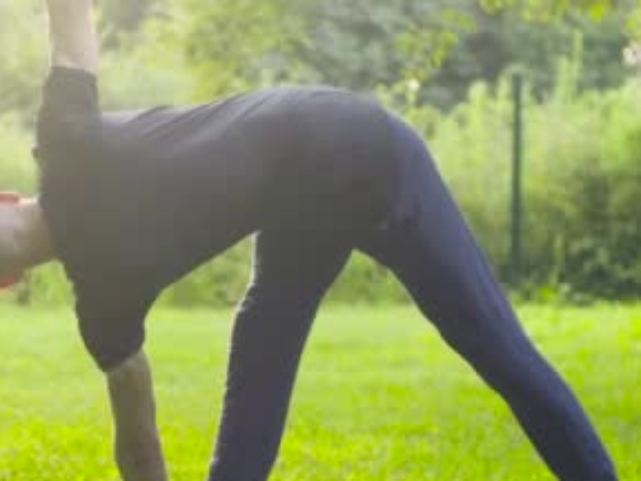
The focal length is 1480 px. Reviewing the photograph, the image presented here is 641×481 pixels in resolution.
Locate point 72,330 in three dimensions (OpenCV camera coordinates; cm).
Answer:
(-235, 86, 1391)

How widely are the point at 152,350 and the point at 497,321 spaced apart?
8.14 metres

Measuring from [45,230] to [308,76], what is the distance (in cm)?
2335

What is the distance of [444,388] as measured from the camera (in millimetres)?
9445

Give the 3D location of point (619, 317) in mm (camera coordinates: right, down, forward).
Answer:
(2969, 768, 15045)

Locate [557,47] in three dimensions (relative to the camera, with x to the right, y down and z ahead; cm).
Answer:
(516, -421, 3308)

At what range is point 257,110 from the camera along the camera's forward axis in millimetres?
3742

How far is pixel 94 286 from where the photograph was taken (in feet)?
12.0

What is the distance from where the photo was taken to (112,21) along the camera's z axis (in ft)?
110

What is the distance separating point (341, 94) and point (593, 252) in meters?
14.9

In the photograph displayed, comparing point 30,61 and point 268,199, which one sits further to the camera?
point 30,61

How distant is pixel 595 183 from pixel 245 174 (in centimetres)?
1537

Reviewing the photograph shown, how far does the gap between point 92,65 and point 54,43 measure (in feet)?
0.35

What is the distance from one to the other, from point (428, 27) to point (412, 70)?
34 cm

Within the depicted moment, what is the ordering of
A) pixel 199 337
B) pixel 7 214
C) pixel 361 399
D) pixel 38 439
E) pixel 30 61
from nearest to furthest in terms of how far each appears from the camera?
pixel 7 214 < pixel 38 439 < pixel 361 399 < pixel 199 337 < pixel 30 61

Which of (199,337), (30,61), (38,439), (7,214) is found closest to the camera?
(7,214)

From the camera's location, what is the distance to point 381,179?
3825 millimetres

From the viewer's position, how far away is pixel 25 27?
1146 inches

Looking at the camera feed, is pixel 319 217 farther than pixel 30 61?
No

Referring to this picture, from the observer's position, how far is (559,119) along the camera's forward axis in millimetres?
19185

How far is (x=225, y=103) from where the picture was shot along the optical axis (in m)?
3.81

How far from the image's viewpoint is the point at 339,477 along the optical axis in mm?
5987

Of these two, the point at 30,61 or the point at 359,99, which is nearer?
the point at 359,99
